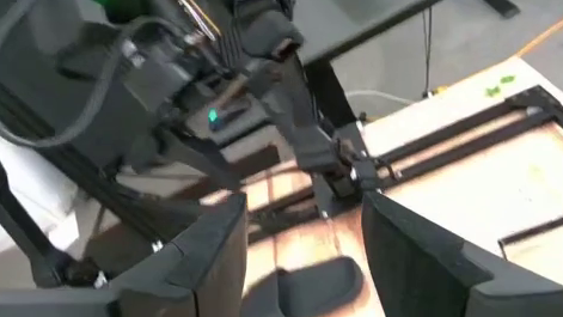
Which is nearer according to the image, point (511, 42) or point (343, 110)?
point (343, 110)

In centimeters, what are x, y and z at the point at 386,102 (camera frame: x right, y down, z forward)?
(58.1, -31.3, 215.3)

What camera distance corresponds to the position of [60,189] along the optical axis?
3085 millimetres

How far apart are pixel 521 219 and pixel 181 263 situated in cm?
63.1

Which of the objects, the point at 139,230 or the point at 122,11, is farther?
the point at 139,230

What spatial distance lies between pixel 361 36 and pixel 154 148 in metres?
0.670

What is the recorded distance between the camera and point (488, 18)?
2.220 meters

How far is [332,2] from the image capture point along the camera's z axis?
1011 mm

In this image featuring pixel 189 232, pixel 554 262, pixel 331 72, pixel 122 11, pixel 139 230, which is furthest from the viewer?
pixel 331 72

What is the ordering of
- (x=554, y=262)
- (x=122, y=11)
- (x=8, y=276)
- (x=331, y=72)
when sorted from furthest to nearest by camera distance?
(x=8, y=276) > (x=331, y=72) > (x=554, y=262) > (x=122, y=11)

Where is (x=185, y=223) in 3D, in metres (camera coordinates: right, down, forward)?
(-0.184, 0.123, 0.748)

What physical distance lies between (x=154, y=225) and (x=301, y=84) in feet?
1.246

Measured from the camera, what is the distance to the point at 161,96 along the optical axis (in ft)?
0.971

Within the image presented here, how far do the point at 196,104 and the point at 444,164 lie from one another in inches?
20.74

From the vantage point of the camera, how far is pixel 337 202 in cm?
73.1

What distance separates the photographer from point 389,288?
0.089m

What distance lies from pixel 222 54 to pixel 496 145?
1.838 ft

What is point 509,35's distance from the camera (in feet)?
6.697

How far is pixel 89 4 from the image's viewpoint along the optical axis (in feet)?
0.850

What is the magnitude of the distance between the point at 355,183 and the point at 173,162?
16.90 inches

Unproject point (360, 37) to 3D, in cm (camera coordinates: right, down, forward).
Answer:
(18.0, -27.7, 88.1)

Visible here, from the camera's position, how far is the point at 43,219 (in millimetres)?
3036

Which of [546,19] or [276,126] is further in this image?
[546,19]
